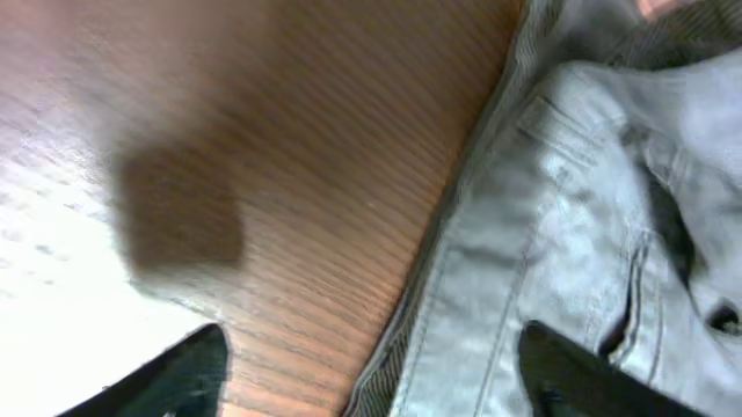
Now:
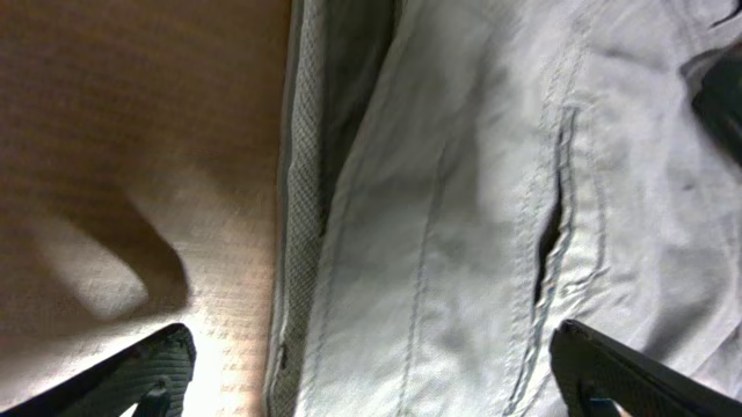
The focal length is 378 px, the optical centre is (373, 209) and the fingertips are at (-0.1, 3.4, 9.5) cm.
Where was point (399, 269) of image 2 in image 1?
[483, 322]
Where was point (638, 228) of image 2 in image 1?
[684, 353]
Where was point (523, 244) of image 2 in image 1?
[590, 338]
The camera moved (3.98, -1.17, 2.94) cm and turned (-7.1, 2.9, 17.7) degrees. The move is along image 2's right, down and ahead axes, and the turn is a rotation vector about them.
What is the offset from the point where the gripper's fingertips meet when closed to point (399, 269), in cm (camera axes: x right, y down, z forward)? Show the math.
Same point in image 1: (483, 322)
Lens distortion: small
Without the rotation = (483, 322) rotated by (7.1, -2.9, -17.7) degrees = (481, 238)
Disparity in x = 481 − 399 = 82 px
Pixels from centre = 481 − 373 = 108 px
Depth = (focal length × move right − pixels from centre × move ahead) / disparity = (378 × 3.98 − 108 × 2.94) / 82 = (1504.44 − 317.52) / 82 = 1186.92 / 82 = 14.5 cm
Right of the camera = (x − centre x) × depth / focal length = (399 − 373) × 14.5 / 378 = 1.0 cm
Down from the camera = (y − centre y) × depth / focal length = (269 − 209) × 14.5 / 378 = 2.3 cm
From the fingertips = (right, down, depth) − fingertips = (1.0, 2.3, 14.5) − (-0.1, 3.4, 9.5) = (1.1, -1.1, 5.0) cm
Between the fingers? no
